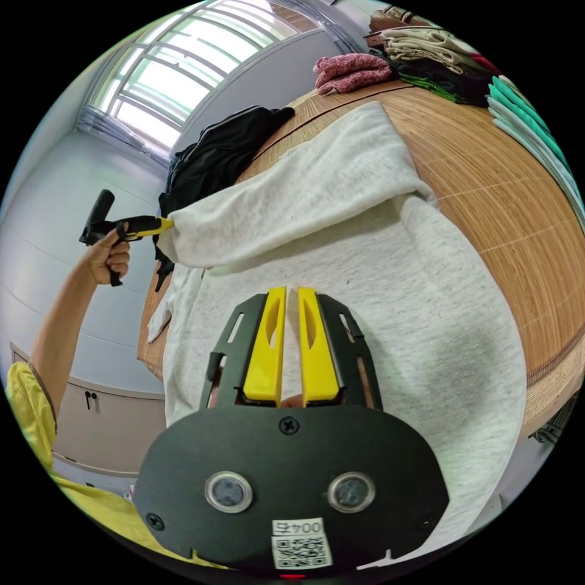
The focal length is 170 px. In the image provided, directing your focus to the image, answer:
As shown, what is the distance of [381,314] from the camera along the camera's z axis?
0.13 m

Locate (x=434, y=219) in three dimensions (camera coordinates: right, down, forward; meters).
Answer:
(0.118, -0.065, 0.104)

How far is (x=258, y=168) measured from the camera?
1.530 ft

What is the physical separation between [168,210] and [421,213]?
941mm

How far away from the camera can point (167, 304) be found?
468mm

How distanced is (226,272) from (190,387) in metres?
0.25

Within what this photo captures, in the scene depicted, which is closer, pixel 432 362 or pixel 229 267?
pixel 432 362

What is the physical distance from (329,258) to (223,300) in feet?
0.67

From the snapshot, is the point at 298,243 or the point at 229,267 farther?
the point at 229,267

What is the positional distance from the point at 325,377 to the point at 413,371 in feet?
0.26

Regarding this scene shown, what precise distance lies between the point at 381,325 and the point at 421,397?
0.06m

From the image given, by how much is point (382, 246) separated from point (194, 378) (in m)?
0.37

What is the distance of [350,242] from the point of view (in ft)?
0.55

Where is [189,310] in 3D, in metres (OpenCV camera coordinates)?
(-0.255, 0.031, 0.370)

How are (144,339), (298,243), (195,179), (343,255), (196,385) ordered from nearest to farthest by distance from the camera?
(343,255)
(298,243)
(196,385)
(195,179)
(144,339)

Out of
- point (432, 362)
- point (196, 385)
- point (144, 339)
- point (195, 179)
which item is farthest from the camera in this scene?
point (144, 339)

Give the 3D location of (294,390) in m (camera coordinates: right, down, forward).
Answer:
(0.000, 0.091, 0.152)

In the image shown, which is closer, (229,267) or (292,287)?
(292,287)

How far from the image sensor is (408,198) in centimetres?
12.1

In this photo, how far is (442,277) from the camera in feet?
0.32

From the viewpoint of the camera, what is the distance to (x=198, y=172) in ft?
1.78

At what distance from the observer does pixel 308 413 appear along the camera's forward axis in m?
0.05

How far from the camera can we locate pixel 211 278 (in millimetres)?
331
